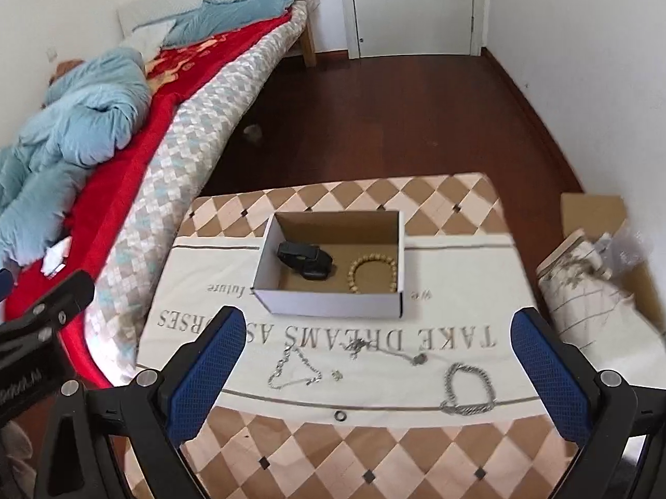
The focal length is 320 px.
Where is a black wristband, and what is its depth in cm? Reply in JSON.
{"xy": [305, 261], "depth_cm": 41.5}
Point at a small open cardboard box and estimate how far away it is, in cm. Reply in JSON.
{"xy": [328, 304], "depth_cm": 36.8}
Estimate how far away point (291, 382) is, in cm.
34.3
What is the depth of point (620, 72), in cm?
68.3
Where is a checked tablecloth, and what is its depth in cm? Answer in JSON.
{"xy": [359, 467], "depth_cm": 27.2}
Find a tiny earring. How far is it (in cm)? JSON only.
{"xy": [335, 375], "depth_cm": 34.9}
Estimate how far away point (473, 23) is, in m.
1.837
